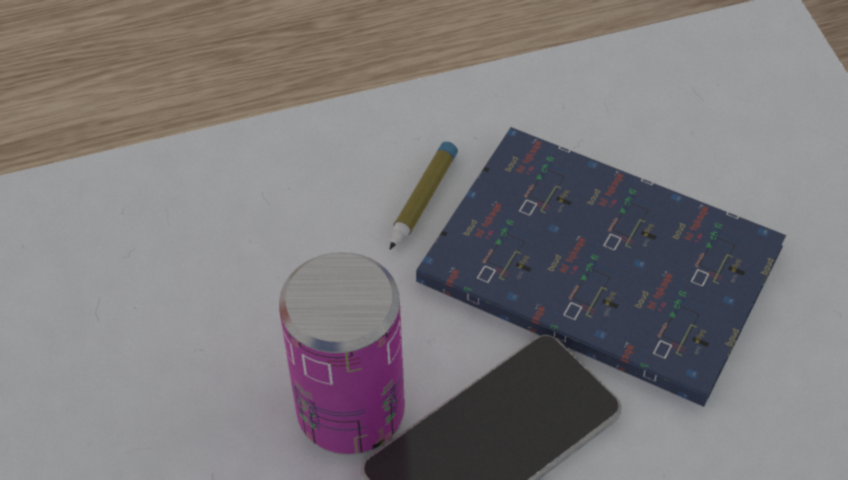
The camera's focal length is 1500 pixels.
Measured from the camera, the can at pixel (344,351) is 799 millimetres away.
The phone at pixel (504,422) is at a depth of 897 millimetres.
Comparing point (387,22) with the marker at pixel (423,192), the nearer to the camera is the marker at pixel (423,192).
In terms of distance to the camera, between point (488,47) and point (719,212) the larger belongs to point (488,47).
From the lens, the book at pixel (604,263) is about 960 millimetres away.
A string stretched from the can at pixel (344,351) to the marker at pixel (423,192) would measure 221 millimetres.
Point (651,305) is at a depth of 940 millimetres.
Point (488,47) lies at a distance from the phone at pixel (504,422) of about 1338 millimetres.
